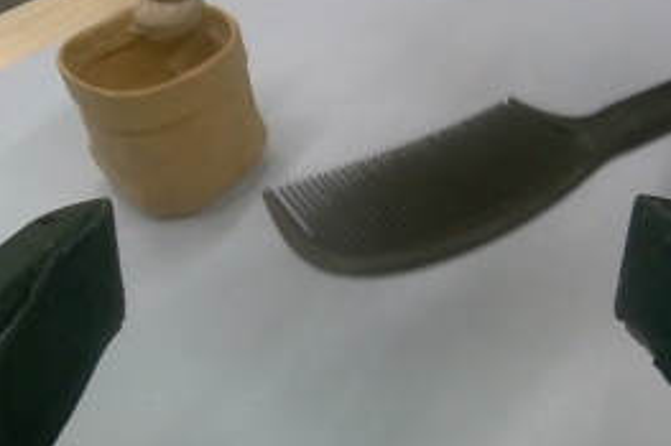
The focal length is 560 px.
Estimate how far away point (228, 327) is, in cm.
22.8
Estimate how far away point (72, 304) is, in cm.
7.7
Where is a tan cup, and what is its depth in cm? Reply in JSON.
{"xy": [162, 93], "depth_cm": 21.2}
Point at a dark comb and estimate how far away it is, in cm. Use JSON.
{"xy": [409, 205], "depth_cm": 17.0}
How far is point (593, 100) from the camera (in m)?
0.335
